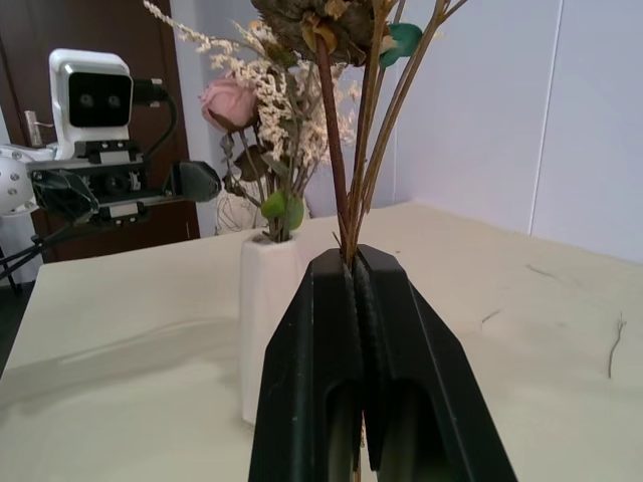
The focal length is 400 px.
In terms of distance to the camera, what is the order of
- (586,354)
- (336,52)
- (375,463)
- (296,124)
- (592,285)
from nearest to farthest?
(375,463) < (336,52) < (296,124) < (586,354) < (592,285)

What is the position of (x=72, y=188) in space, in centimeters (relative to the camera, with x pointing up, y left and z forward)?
(2.9, 13.3, 21.5)

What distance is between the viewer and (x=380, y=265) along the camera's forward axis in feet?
0.265

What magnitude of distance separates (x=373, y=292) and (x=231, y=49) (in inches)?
8.49

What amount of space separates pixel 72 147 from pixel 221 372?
226 millimetres

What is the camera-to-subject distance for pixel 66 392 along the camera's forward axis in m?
0.350

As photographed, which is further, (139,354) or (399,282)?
(139,354)

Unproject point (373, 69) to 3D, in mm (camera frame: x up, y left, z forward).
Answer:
(42, -14, 96)

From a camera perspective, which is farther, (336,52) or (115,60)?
(115,60)

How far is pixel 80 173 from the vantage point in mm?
257

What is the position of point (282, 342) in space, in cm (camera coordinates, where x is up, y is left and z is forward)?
(-1.8, 0.6, 6.9)

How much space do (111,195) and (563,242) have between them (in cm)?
66.4

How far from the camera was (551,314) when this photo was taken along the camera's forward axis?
445mm

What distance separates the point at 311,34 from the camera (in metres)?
0.100

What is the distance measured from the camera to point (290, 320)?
72 mm

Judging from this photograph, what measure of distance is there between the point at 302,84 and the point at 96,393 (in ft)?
1.034

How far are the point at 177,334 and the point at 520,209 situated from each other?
605mm

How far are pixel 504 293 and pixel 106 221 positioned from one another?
1.473 ft

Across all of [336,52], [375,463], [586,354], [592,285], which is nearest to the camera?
[375,463]

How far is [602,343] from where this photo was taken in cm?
38.9

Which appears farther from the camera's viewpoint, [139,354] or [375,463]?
[139,354]

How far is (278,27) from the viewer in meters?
0.108

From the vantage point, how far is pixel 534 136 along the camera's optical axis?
2.139ft
